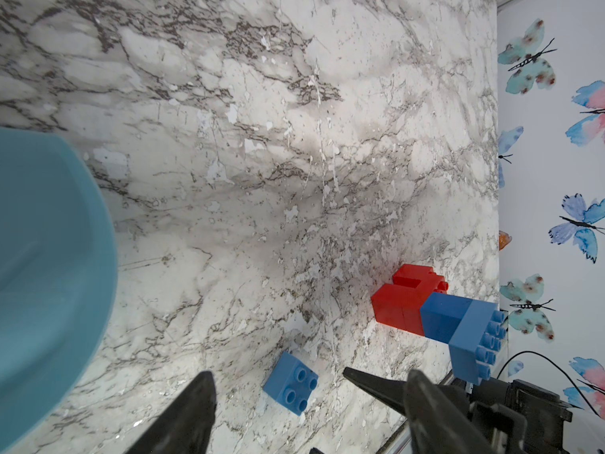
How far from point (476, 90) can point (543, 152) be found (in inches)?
10.97

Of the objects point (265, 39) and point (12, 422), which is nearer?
point (12, 422)

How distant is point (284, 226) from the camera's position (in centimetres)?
22.7

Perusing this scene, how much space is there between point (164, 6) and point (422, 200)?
1.148ft

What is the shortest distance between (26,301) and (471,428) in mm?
183

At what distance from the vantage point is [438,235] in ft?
1.387

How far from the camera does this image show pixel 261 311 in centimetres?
21.4

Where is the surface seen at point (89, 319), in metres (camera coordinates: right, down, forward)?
(-0.105, 0.043, 0.132)

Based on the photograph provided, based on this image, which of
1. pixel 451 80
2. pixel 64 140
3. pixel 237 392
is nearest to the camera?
pixel 64 140

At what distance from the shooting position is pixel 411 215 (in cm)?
36.6

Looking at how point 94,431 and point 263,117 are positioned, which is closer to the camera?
point 94,431

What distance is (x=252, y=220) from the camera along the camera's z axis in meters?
0.207

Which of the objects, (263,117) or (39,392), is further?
(263,117)

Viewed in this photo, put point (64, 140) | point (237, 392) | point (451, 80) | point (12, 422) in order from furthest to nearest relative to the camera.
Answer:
point (451, 80), point (237, 392), point (64, 140), point (12, 422)

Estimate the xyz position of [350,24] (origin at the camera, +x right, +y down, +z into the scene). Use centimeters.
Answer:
(5.1, -19.7, 27.9)

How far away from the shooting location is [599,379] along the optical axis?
1.959ft

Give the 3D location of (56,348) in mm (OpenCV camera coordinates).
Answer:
(-120, 55, 131)

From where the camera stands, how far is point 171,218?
0.170m

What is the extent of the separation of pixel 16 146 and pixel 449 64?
53.2 centimetres

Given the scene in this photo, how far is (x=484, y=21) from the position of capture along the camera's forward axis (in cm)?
54.5

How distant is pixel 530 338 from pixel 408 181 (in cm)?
65.1

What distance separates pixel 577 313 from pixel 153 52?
91.6 centimetres

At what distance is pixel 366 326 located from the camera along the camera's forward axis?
303 millimetres
